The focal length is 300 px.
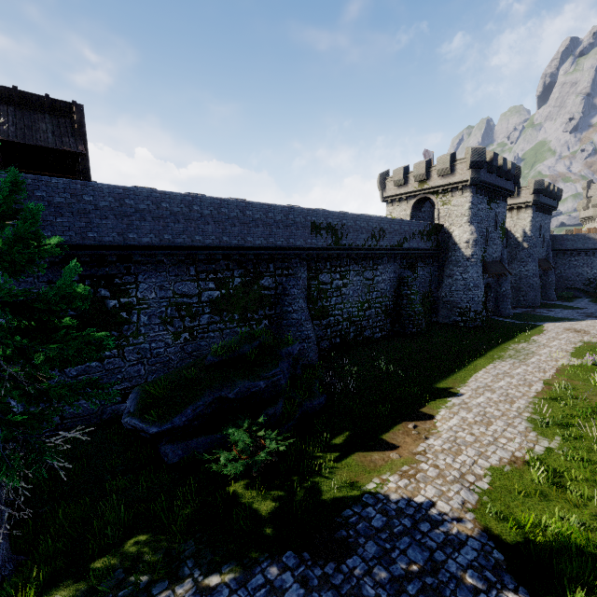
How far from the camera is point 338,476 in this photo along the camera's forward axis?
28.8 feet

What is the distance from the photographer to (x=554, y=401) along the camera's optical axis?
13.6 meters

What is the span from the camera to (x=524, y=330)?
27.1 m

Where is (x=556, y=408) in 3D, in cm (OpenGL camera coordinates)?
(1123, -477, -1299)

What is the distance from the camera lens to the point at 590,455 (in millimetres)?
9828

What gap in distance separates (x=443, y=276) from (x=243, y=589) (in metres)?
31.6

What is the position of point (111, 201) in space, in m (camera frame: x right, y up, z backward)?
(-8.06, 4.20, -12.87)

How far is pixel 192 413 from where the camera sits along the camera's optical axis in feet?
34.5

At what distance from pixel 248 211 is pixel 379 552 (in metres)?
15.5

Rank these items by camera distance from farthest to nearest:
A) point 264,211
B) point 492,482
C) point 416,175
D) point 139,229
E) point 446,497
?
1. point 416,175
2. point 264,211
3. point 139,229
4. point 492,482
5. point 446,497

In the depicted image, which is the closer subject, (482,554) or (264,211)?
(482,554)

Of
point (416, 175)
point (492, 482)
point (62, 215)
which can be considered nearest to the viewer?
point (492, 482)

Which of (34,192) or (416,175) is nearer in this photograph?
(34,192)

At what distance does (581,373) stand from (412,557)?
54.5 ft

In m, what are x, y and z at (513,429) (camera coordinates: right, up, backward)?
(8.36, -5.09, -11.60)

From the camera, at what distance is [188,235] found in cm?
1503

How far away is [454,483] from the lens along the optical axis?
8.98 metres

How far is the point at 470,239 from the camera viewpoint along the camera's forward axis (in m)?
29.1

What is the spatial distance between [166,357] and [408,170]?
31.7 m

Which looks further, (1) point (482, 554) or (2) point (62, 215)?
(2) point (62, 215)

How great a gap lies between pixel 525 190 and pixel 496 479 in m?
45.5

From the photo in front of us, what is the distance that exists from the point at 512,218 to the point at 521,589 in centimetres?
4853

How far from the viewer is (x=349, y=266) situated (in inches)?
920
